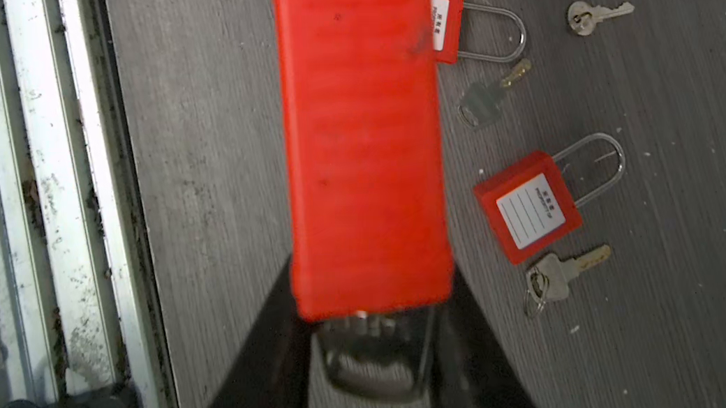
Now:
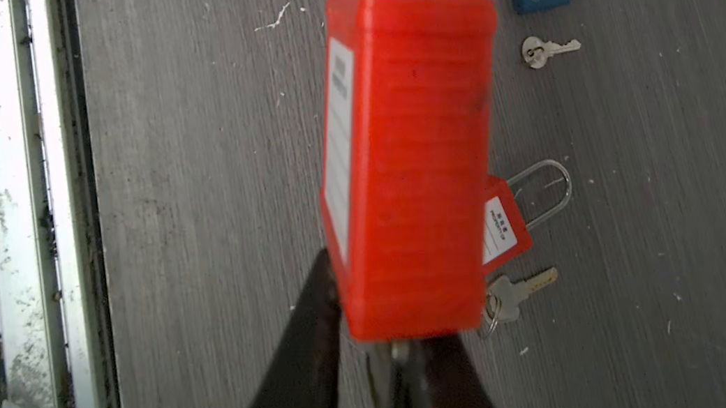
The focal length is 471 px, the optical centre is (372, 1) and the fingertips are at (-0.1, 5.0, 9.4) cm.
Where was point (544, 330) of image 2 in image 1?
[596, 309]
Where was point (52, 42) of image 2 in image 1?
[85, 29]
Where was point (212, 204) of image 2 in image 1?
[248, 184]
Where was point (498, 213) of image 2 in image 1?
[543, 191]
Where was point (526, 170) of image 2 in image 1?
[574, 145]
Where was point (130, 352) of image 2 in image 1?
[178, 326]
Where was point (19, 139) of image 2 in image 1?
[60, 125]
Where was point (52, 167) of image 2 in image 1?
[94, 151]
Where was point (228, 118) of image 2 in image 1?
[259, 98]
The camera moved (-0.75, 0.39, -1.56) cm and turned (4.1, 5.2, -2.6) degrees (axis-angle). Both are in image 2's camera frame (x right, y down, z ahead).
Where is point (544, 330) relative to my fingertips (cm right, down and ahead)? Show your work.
Match in image 1: (596, 309)
Lens distortion: small
Corrected for the turn = (596, 309) rotated by (-4.1, -5.2, 2.6) degrees = (541, 356)
Shift in y = 356 - 330 = 26 px
Pixels from centre = 356 - 1 = 355 px
Depth = (focal length * move down - pixels from centre * move ahead) / shift = (471 * 0.39 - 355 * (-1.56)) / 26 = (183.69 - (-553.8)) / 26 = 737.49 / 26 = 28.4 cm
Right of the camera ≈ 10.4 cm
Down from the camera ≈ 18.7 cm
From the fingertips = (right, down, depth) - fingertips = (10.4, 18.7, 28.4) - (-0.1, 5.0, 9.4) = (10.5, 13.7, 19.0) cm
If I closed now, would that point be between the fingertips? no
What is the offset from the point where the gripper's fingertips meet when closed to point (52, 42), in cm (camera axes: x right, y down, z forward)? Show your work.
Match in image 1: (85, 29)
Lens distortion: small
Corrected for the turn = (85, 29) rotated by (-4.1, -5.2, 2.6) degrees = (19, 51)
Shift in x = 19 - 52 = -33 px
Pixels from centre = 19 - 372 = -353 px
Depth = (focal length * move right - pixels from centre * move ahead) / shift = (471 * (-0.75) - (-353) * (-1.56)) / (-33) = (-353.25 - 550.68) / (-33) = -903.93 / (-33) = 27.4 cm
Right of the camera ≈ -18.6 cm
Down from the camera ≈ 2.2 cm
From the fingertips = (right, down, depth) - fingertips = (-18.6, 2.2, 27.4) - (-0.1, 5.0, 9.4) = (-18.5, -2.8, 18.0) cm
If I closed now, would that point be between the fingertips? no
